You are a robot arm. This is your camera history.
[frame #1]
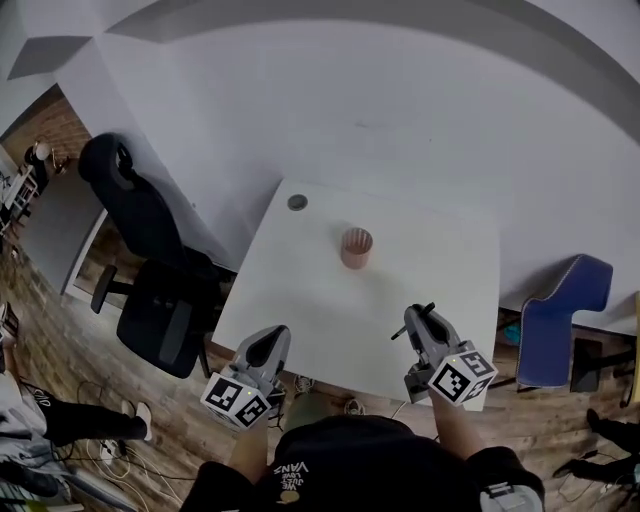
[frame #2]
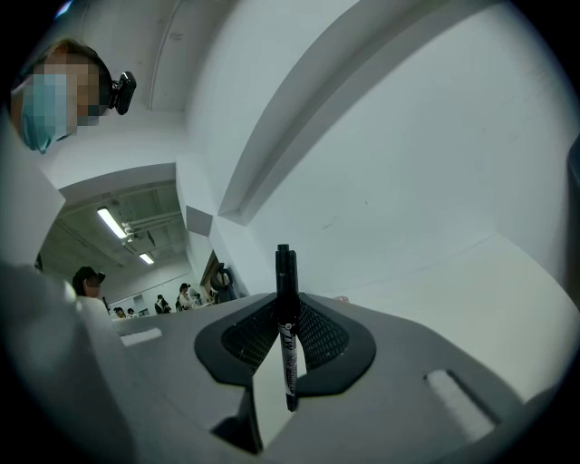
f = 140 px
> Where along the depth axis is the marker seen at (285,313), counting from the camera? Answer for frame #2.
approximately 0.092 m
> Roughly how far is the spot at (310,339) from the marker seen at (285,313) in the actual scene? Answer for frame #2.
approximately 0.026 m
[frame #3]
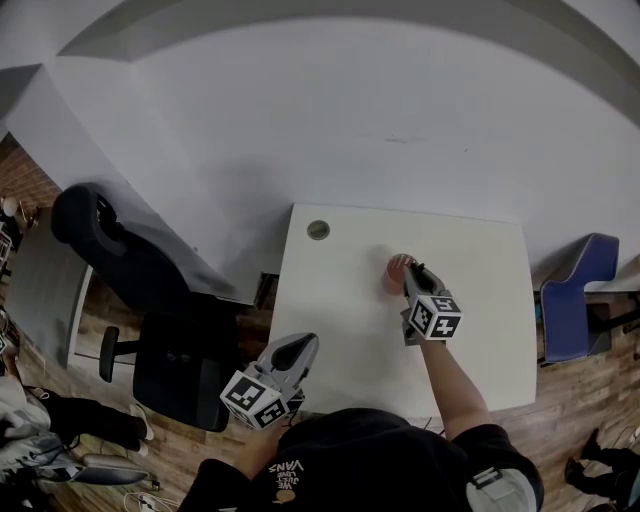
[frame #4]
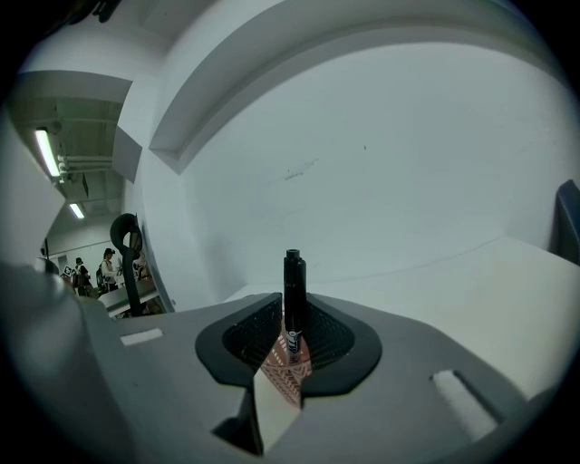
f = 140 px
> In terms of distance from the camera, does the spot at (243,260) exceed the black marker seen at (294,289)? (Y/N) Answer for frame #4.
Y
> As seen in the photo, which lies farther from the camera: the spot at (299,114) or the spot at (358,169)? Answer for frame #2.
the spot at (299,114)
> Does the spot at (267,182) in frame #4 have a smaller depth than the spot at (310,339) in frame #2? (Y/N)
N
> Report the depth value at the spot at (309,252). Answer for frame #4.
approximately 0.348 m
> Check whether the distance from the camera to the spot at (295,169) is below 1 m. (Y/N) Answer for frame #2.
Y
